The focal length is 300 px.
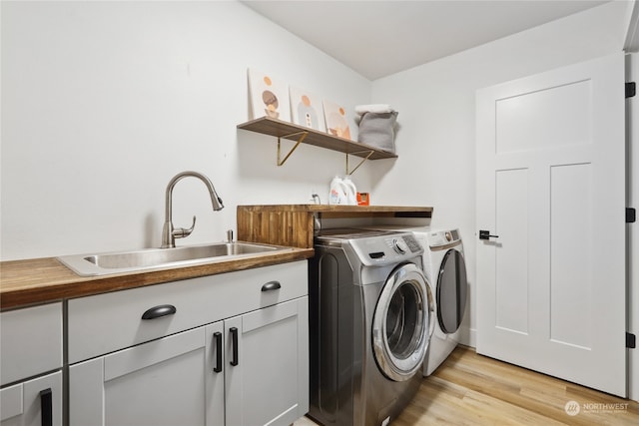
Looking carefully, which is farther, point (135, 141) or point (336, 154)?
point (336, 154)

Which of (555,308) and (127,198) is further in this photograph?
(555,308)

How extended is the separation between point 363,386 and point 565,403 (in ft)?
4.31

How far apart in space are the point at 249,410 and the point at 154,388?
0.43 m

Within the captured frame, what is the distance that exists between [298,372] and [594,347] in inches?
74.6

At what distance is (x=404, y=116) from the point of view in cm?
287

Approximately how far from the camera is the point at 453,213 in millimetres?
2568

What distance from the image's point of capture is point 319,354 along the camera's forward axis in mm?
1550

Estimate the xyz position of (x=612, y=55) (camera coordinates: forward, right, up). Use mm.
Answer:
(1814, 1795, 966)

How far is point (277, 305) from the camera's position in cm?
135

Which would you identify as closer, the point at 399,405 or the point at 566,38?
the point at 399,405

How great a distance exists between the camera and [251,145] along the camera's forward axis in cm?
199

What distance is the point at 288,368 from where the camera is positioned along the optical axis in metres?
1.39

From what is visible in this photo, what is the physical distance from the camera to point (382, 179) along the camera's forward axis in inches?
120

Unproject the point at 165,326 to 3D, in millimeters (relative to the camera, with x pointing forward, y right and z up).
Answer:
(1004, -523, -386)

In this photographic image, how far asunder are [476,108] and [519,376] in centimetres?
198

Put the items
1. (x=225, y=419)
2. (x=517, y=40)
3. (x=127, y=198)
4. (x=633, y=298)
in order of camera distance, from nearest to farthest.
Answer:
(x=225, y=419)
(x=127, y=198)
(x=633, y=298)
(x=517, y=40)

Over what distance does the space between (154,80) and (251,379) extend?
1532 mm

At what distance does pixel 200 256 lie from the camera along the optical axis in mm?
1648

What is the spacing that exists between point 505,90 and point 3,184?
294 centimetres

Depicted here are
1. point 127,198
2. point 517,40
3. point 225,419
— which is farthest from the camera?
point 517,40

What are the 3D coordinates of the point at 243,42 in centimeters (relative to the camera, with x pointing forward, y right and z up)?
(194, -50, 112)

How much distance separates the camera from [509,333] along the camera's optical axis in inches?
86.0
